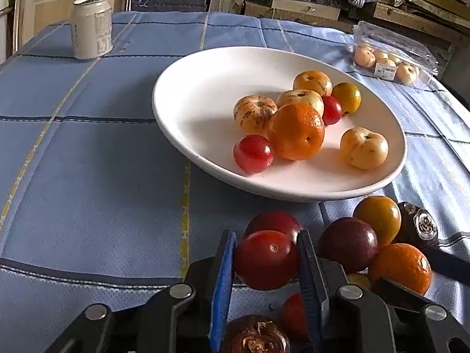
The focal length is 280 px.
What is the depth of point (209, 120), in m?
0.268
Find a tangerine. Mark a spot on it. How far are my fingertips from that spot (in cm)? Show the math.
Where the fingertips would meet: at (266, 240), depth ≈ 13.1 cm
Tangerine: at (297, 126), depth ≈ 21.7 cm
Forward = object depth − fingertip depth = 21.7 − 13.1 = 8.6 cm
Right of the fingertips ≈ 2.4 cm
Down from the fingertips ≈ -6.6 cm
Total distance = √(forward² + right² + down²) = √(8.6² + 2.4² + (-6.6)²) = 11.1 cm
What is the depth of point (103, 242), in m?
0.164
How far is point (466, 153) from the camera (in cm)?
35.2
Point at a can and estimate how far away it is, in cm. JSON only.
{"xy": [93, 12], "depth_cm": 29.0}
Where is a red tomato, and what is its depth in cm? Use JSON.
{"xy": [266, 259], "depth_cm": 11.0}
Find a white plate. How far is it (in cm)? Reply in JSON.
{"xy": [197, 93], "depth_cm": 28.9}
